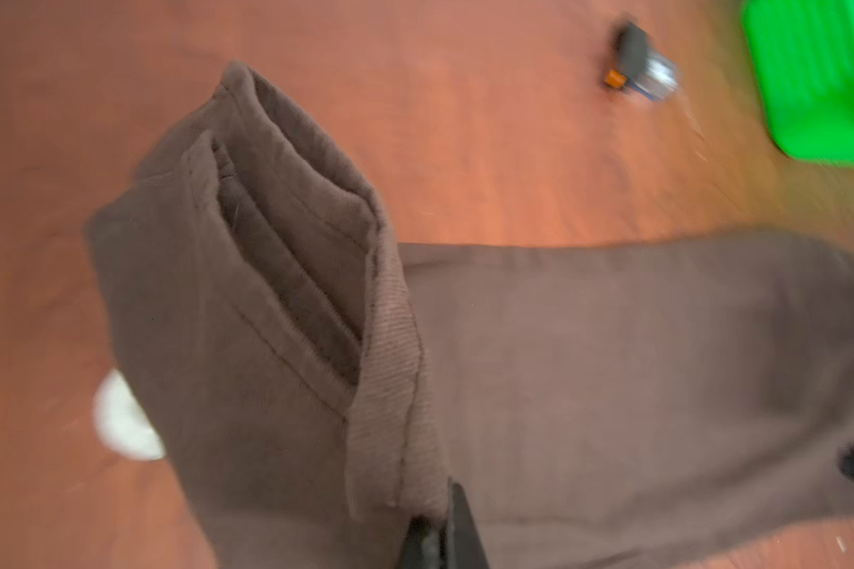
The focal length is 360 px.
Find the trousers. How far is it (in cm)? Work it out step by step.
Position in the image: (602, 378)
Edge pixels: (101, 291), (847, 516)
Size in pixels = sqrt((847 - 101)**2 + (516 - 291)**2) = 779 px
True size ~ 60.6 cm
Distance from the camera = focal length * true size / size in pixels = 360 * 60.6 / 779 = 28.0 cm
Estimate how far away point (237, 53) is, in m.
0.251
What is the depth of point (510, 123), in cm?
31.0
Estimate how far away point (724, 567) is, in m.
0.294
